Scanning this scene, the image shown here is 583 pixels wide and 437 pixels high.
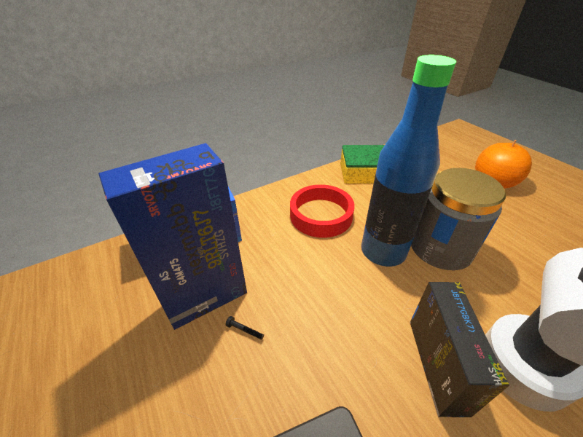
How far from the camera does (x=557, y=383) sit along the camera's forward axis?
251 mm

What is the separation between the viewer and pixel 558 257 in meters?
0.244

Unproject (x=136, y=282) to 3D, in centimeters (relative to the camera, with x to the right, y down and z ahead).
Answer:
(-18.8, 7.7, 37.4)

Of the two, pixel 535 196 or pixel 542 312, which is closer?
pixel 542 312

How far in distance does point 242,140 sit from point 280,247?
1.973m

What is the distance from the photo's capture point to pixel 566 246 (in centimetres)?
41.0

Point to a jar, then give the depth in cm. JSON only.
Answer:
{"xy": [458, 218], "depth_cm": 32.6}

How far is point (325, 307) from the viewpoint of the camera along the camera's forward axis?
345mm

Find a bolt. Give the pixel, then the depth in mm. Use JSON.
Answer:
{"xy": [243, 328], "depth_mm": 319}

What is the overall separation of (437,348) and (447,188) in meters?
0.165

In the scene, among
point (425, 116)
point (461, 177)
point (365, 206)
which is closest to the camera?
point (425, 116)

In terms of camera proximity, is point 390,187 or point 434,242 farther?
point 434,242

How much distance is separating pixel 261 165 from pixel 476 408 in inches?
73.10

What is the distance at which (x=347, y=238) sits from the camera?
425 mm

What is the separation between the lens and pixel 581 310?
199 mm

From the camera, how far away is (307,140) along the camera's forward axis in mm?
2249

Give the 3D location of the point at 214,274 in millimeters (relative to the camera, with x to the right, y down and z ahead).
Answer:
(-78, 57, 311)

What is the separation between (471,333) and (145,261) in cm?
27.0

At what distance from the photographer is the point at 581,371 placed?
258 millimetres

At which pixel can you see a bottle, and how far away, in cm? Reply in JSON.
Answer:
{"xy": [407, 167], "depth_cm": 29.5}
